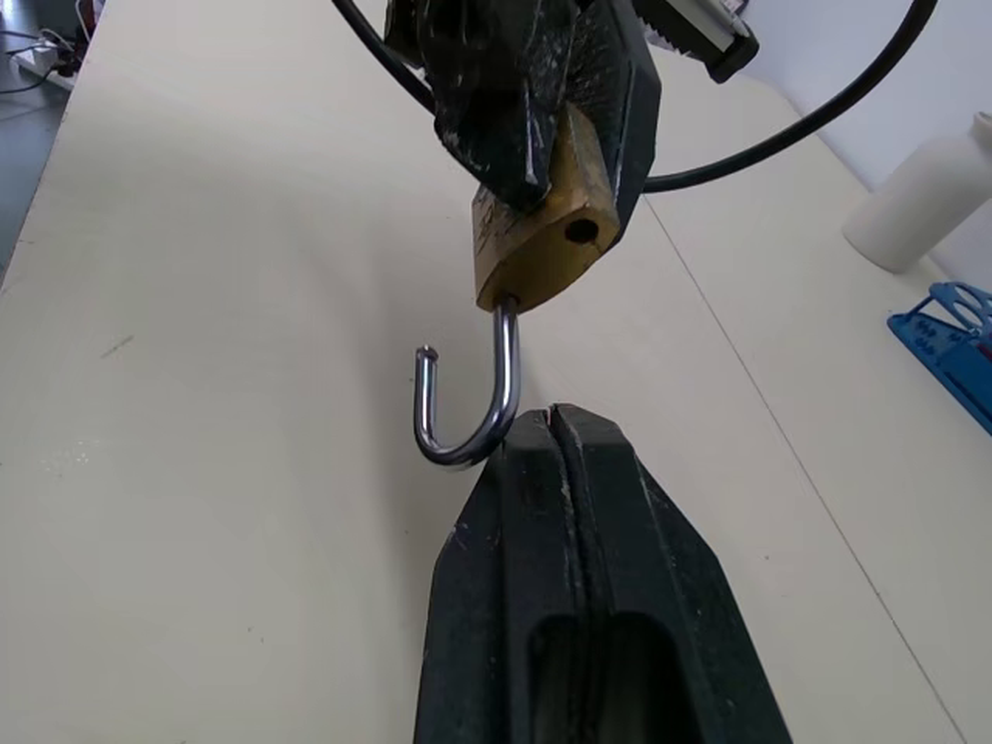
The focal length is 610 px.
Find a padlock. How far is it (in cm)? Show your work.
Location: (535, 242)
Opposite edges: (474, 290), (604, 158)
Apparent size = sqrt((604 - 474)^2 + (290 - 158)^2) = 185 px
True size ≈ 2.8 cm
Depth = focal length * true size / apparent size = 610 * 2.8 / 185 = 9.2 cm
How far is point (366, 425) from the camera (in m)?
0.25
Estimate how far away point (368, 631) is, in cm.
20.2
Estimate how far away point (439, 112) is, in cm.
9.3
